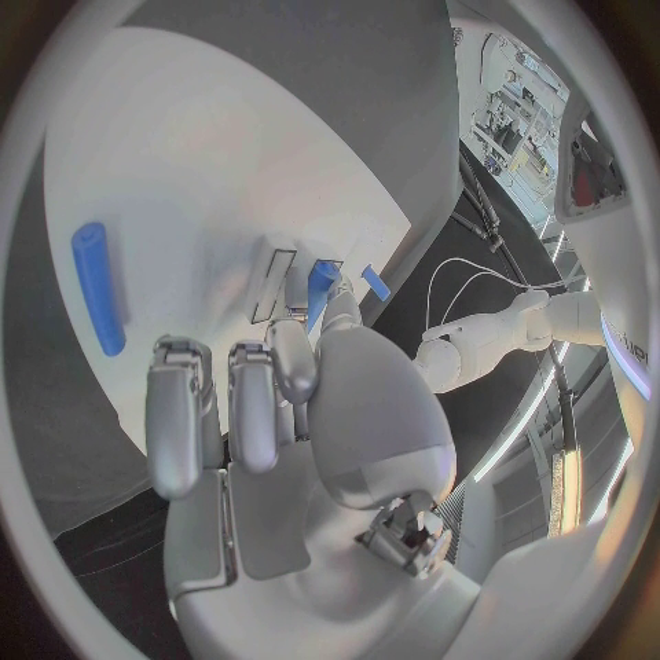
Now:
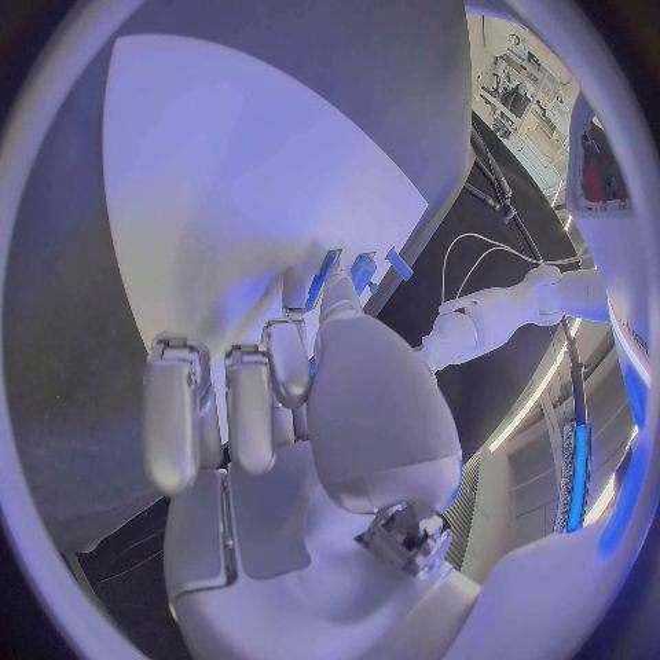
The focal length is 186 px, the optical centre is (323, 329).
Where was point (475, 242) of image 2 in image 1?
[461, 267]
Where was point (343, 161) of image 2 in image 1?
[301, 153]
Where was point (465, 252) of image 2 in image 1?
[451, 277]
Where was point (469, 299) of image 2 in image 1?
[454, 325]
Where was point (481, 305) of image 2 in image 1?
[467, 332]
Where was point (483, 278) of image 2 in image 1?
[469, 304]
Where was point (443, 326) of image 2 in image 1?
[426, 354]
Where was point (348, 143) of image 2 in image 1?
[307, 133]
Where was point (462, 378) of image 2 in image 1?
[446, 408]
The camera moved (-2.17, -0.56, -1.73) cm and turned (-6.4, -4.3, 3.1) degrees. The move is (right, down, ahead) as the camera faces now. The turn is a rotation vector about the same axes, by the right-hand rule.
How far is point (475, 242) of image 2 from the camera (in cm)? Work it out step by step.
In image 1: (461, 267)
Lens distortion: too large to triangulate
Depth by eye ≈ 51.4 cm
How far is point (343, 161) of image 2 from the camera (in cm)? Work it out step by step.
In image 1: (301, 153)
Lens distortion: too large to triangulate
Depth by eye ≈ 9.2 cm
